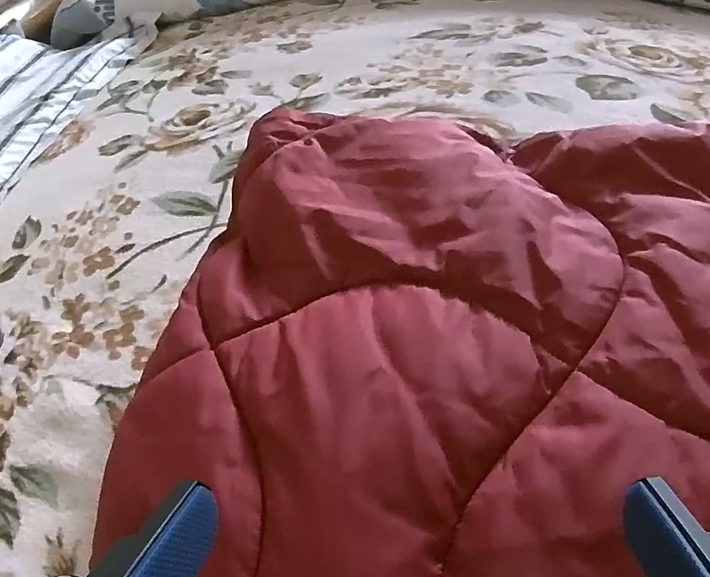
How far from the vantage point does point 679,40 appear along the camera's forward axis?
1.782ft

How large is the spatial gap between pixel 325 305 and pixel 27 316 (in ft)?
1.172

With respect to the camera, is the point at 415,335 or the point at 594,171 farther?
the point at 594,171

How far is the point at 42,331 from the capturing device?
0.378 m

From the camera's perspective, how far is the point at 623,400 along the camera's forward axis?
0.493 feet

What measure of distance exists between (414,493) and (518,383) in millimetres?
54

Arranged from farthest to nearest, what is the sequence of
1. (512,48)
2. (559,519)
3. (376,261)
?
(512,48) > (376,261) > (559,519)

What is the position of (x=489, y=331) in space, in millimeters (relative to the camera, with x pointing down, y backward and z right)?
(16, -179, 50)

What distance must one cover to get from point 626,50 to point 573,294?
1.755ft

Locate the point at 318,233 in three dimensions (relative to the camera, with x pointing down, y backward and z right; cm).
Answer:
(-2.5, -22.2, -1.7)

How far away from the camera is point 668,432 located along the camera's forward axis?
137mm

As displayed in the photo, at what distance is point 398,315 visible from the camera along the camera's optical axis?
0.190 metres

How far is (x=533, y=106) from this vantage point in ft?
1.494

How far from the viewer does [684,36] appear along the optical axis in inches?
21.71

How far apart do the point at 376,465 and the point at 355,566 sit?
0.034 meters

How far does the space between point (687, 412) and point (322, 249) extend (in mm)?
162

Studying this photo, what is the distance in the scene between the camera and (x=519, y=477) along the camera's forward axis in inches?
5.68

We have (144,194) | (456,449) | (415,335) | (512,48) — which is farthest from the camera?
(512,48)

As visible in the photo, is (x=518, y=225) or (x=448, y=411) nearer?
(x=448, y=411)

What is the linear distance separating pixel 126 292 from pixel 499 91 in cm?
41.1

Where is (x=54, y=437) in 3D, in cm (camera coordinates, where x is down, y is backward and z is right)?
(9.9, -29.8, -22.0)

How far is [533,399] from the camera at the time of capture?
162mm

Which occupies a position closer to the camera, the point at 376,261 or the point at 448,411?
the point at 448,411
